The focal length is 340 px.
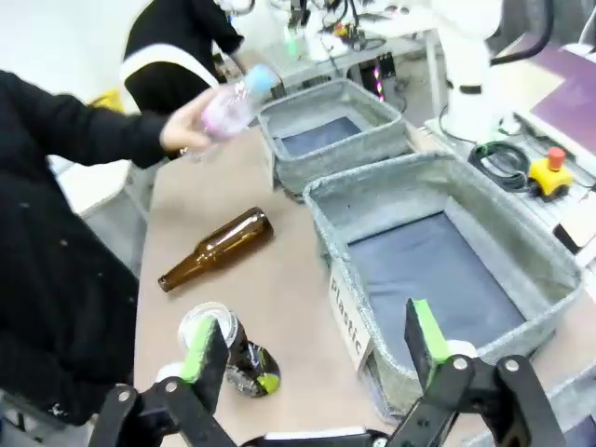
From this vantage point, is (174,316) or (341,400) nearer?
(341,400)

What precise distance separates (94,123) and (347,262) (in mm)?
508

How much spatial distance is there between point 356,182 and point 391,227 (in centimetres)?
8.4

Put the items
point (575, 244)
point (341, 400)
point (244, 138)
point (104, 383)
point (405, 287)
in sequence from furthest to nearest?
1. point (244, 138)
2. point (104, 383)
3. point (575, 244)
4. point (405, 287)
5. point (341, 400)

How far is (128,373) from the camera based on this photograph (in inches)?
21.94

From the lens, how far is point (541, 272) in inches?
11.93

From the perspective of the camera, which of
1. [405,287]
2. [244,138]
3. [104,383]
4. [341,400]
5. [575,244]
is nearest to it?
[341,400]

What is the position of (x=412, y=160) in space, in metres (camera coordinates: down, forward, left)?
(-0.092, 0.436, -0.155)

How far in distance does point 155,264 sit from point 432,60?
1903 millimetres

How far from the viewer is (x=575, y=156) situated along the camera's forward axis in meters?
0.596

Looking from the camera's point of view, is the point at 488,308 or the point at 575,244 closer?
the point at 488,308

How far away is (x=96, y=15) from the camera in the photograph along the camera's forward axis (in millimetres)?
1841

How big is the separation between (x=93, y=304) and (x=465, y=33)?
35.96 inches

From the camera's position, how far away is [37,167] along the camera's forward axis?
0.465 meters

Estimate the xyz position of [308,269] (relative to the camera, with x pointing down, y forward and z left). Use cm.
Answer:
(5.6, 46.3, -1.5)

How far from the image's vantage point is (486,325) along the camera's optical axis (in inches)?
12.57

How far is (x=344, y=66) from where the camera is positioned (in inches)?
63.58

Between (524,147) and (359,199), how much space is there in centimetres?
54.8

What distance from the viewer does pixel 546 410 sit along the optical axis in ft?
0.207

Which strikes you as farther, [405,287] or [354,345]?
[405,287]

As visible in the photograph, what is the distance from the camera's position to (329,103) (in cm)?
75.2

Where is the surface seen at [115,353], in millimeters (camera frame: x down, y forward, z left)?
(233, 540, 341)

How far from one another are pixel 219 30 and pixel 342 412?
1.621 m
